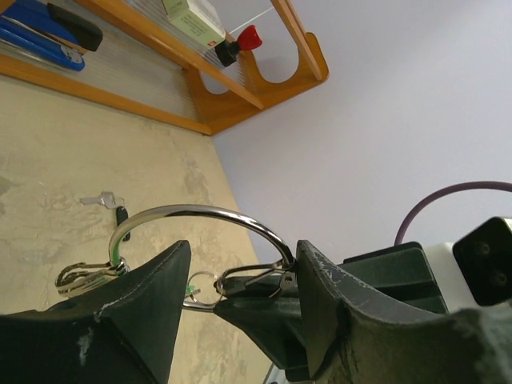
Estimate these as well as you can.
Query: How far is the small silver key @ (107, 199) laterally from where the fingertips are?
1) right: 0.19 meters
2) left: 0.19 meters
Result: 2) left: 0.19 meters
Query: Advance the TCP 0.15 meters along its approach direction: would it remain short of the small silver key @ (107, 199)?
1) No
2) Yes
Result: 2) Yes
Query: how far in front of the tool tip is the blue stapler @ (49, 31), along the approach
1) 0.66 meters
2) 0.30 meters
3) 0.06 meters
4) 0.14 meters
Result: 2) 0.30 meters
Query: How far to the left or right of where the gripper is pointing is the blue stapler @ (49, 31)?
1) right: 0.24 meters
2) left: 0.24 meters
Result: 2) left: 0.24 meters
